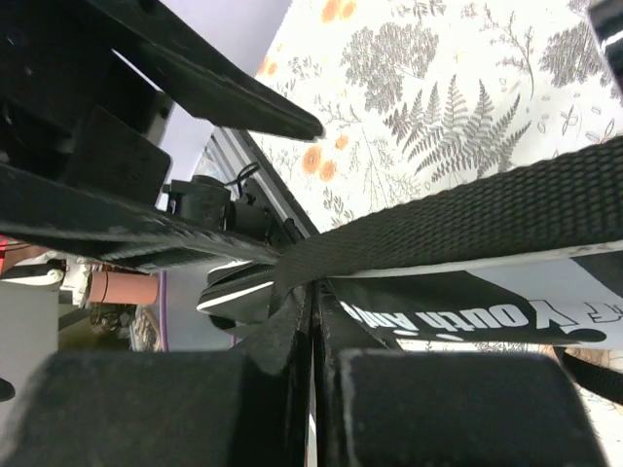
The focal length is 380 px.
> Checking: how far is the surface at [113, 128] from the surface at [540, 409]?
17.9 cm or so.
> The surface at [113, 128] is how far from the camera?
It's about 16.3 cm away.
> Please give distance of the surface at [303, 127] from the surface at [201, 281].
Close to 57.2 cm.
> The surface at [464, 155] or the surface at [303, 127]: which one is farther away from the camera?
The surface at [464, 155] is the farther one.
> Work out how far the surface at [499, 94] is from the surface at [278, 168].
They're about 31.9 cm apart.
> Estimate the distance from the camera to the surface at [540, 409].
Close to 3.0 cm.
